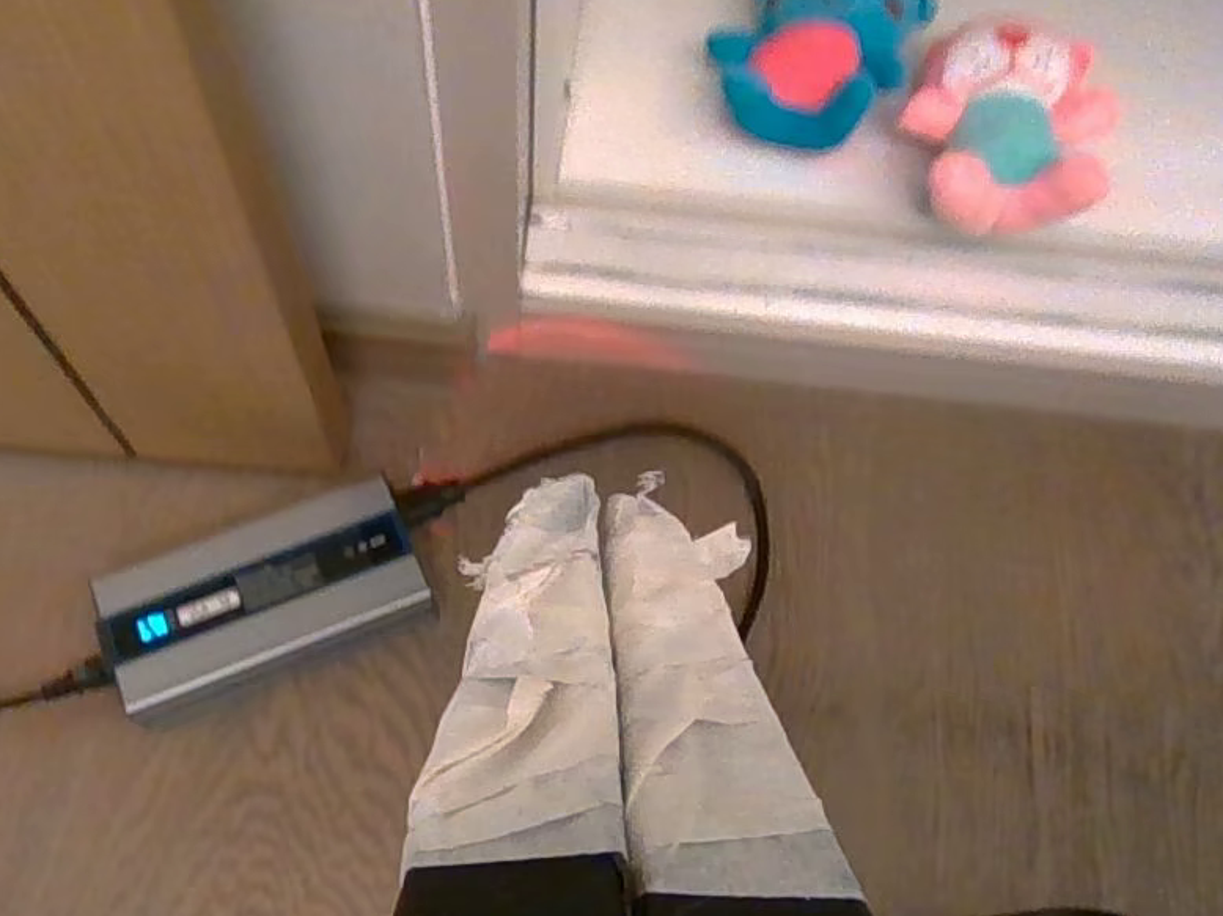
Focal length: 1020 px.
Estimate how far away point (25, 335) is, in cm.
62.3
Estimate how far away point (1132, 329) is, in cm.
72.2
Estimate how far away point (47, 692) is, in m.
0.702
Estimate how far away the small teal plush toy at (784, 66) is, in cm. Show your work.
Actual size ≈ 13.8 cm
Edge pixels: (717, 66), (904, 66)
Apparent size = 904 - 717 = 187 px
Depth = focal length × actual size / apparent size = 1020 × 13.8 / 187 = 75.3 cm
